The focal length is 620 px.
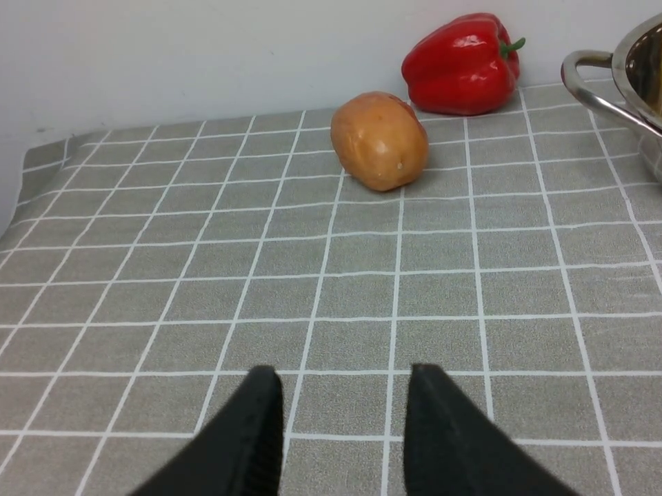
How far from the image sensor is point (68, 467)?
0.927 ft

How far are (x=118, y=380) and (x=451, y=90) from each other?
0.310 metres

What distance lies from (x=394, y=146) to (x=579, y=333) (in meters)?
0.158

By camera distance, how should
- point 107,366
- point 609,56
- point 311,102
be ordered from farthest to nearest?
point 311,102, point 609,56, point 107,366

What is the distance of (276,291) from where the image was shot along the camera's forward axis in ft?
1.163

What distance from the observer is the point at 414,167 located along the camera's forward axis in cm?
39.9

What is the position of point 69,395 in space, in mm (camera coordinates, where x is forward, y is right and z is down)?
(315, -132, 75)

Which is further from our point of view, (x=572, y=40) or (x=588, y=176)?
(x=572, y=40)

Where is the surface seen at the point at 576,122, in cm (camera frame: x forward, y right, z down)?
(45.2, 17.7, -9.1)

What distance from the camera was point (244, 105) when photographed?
1.751 feet

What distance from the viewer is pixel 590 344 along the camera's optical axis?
0.294 metres

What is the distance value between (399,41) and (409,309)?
0.260 metres

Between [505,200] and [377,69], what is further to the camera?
[377,69]

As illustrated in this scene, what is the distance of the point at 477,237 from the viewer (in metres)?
0.366

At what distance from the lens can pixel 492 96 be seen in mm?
464

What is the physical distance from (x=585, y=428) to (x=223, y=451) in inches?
8.64

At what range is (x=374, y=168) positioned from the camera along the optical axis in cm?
39.2

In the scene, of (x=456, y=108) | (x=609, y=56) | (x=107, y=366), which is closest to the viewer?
(x=107, y=366)

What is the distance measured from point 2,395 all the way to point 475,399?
23.8cm

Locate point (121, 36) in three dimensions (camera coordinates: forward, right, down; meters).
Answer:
(0.498, -0.166, -0.168)

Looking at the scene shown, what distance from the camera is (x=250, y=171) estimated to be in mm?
461

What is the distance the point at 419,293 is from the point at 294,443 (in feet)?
0.355

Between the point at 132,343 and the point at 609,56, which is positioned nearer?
the point at 132,343
